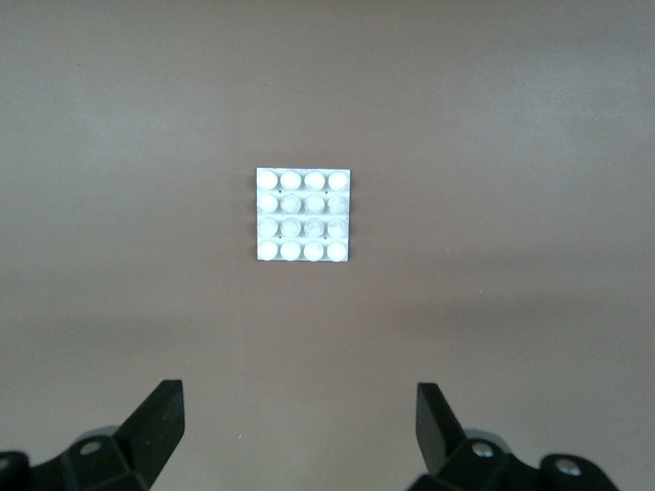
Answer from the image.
What is the distance between the camera and point column 19, row 114? In inches, please.
Answer:
Around 20.7 inches.
From where this photo was taken, how far away is point column 595, row 93? In inches, please.
Answer:
Around 20.9 inches.
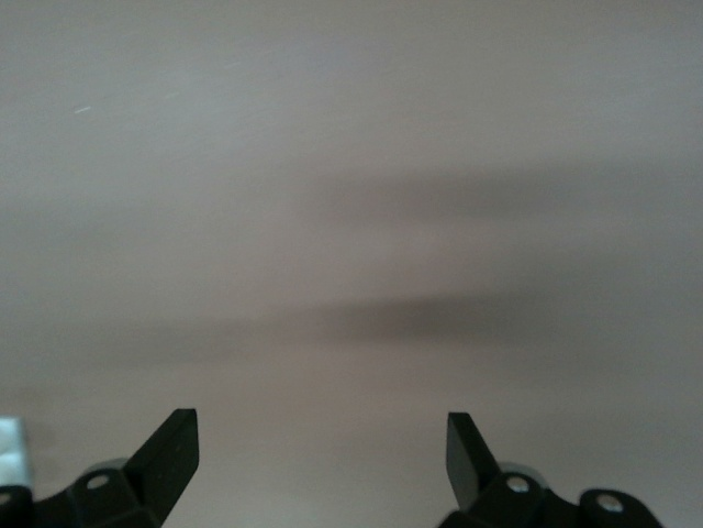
What is the distance between the camera and point column 586, row 43? In inches, please.
Answer:
Around 10.1 inches.
From where this photo was taken, how far away is point column 208, row 58? In inches, please.
Answer:
Around 10.4 inches.
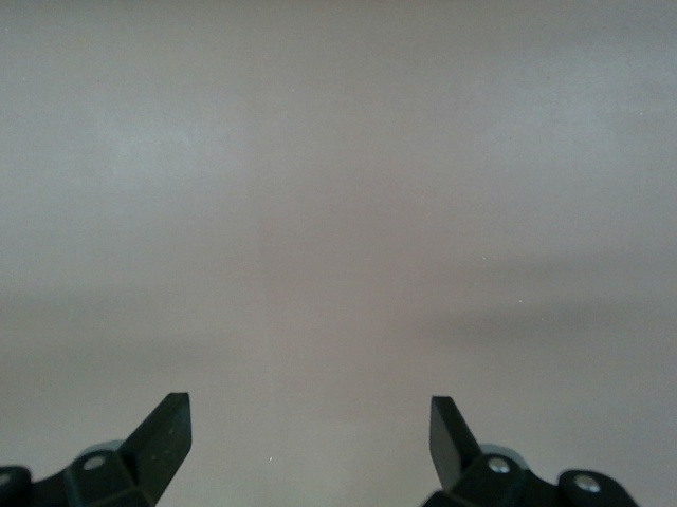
What is the distance between the camera and point column 406, row 185? In inches, please.
Answer:
Around 21.2 inches.
From where this photo was taken, how far away is point column 614, row 85? In inches, please.
Answer:
Around 20.2 inches.
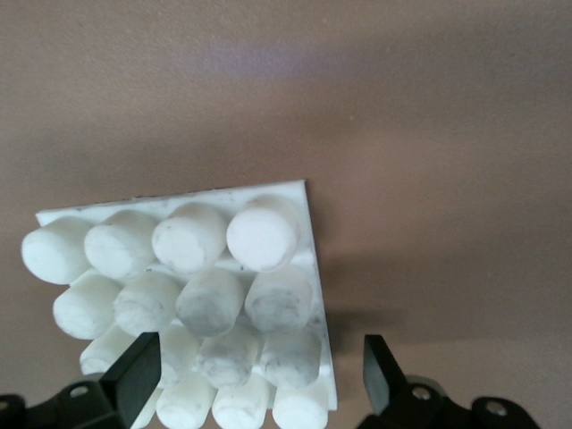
What is the distance between the camera and point column 59, row 164? In inches, please.
Answer:
Around 6.1 inches.
From where this photo was taken, how far away is point column 476, row 140? In inches, please.
Answer:
Around 4.9 inches.
